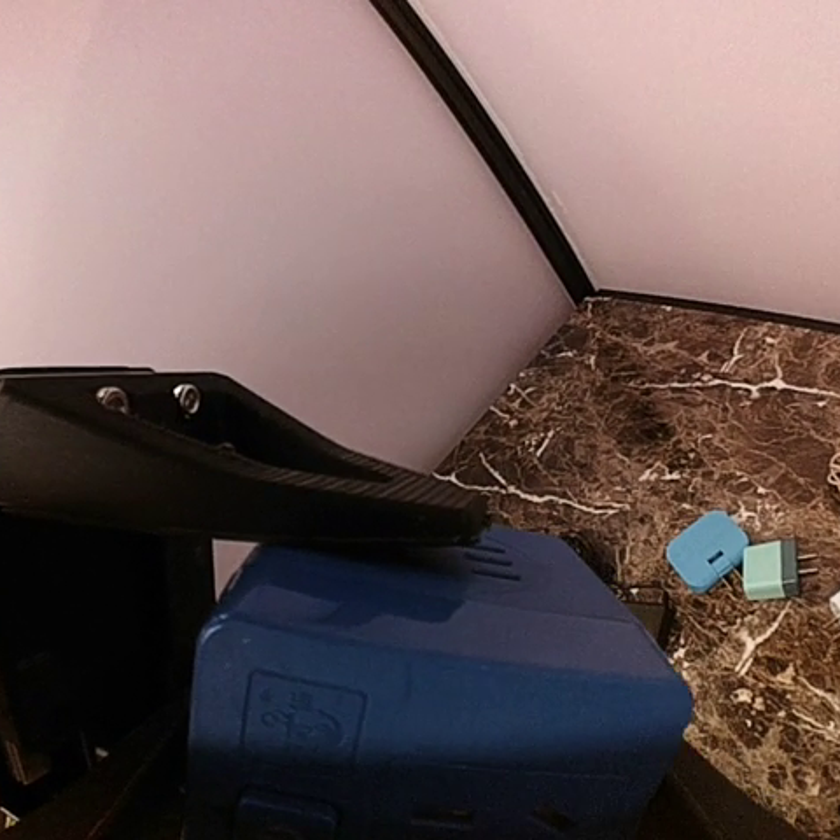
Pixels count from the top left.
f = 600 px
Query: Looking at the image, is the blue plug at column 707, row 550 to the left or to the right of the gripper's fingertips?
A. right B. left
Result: A. right
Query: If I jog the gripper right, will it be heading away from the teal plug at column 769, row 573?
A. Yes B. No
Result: B. No
